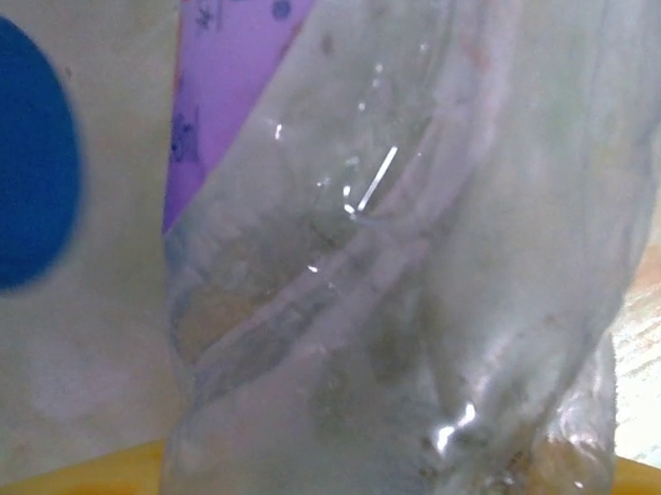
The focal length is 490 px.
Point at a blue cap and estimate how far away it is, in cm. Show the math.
Pixel: (15, 138)
Endpoints: (16, 26), (16, 285)
Apparent span = 285 - 26 = 259 px
Actual span ~ 4.7 cm
Distance from the camera = focal length * actual span / apparent span = 490 * 4.7 / 259 = 8.9 cm
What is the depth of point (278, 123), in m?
0.086
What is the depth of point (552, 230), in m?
0.089
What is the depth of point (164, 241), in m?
0.092
